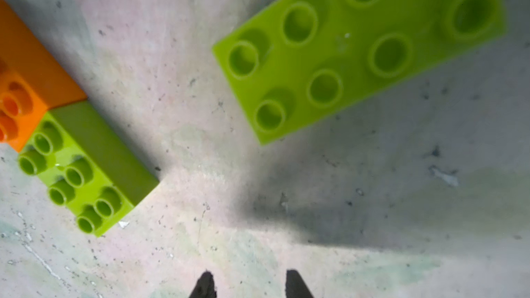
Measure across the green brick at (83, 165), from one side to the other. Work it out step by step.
True size ~ 4.1 cm
Edges: (49, 196), (117, 136)
Size in pixels = sqrt((117 - 49)**2 + (196 - 136)**2) = 91 px
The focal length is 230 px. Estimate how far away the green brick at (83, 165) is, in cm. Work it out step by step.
Depth = focal length * true size / size in pixels = 230 * 4.1 / 91 = 10.4 cm
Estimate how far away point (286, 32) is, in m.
0.06
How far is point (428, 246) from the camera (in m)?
0.09
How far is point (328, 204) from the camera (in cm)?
9.8
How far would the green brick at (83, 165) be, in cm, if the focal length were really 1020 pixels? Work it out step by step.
Depth = focal length * true size / size in pixels = 1020 * 4.1 / 91 = 46.0 cm
